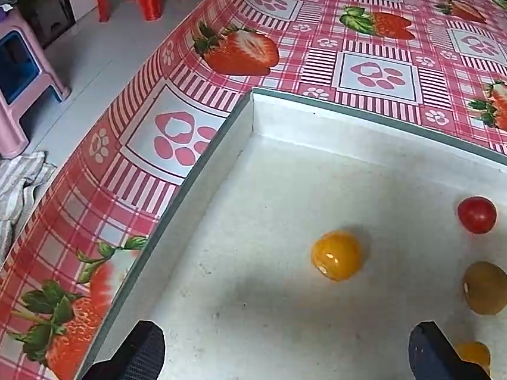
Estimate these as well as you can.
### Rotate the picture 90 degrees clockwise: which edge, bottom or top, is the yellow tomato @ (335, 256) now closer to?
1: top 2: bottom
2

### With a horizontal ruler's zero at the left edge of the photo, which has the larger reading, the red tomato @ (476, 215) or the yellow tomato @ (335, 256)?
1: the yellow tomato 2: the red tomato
2

